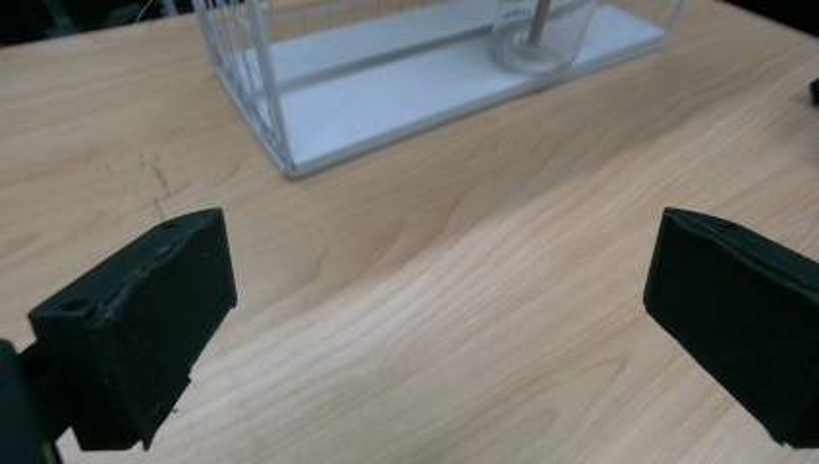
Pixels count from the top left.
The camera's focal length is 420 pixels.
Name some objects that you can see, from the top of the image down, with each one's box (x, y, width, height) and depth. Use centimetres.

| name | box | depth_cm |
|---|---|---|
| white wire basket | [193, 0, 491, 178] | 31.3 |
| clear glass cup | [493, 0, 104, 75] | 31.2 |

